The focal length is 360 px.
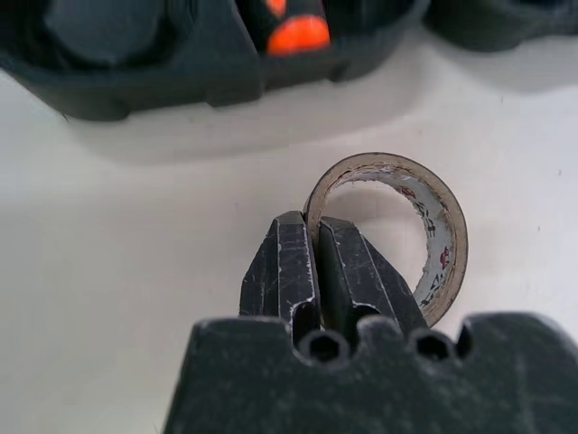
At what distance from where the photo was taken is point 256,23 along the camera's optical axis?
11.3 centimetres

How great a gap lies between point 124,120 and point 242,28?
51 millimetres

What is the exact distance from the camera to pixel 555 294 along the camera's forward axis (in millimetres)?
126

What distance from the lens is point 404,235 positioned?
114mm

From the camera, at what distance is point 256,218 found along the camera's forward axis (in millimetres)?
118

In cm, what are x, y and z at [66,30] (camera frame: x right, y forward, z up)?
(-6.6, 10.7, 5.5)

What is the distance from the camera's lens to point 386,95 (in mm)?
136

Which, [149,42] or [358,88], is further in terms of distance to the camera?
[358,88]

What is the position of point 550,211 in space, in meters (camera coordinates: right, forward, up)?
(0.101, 0.135, 0.000)

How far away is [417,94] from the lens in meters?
0.14

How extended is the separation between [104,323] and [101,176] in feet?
0.15

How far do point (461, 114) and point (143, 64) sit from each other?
0.12 m

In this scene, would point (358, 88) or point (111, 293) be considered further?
point (358, 88)

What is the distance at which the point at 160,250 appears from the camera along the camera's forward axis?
113 millimetres

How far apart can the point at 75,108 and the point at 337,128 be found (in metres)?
0.08

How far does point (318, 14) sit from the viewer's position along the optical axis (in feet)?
0.37

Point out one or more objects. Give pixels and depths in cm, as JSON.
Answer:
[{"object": "tape roll", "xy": [428, 224], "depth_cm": 12.7}]

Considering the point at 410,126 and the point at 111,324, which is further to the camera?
the point at 410,126
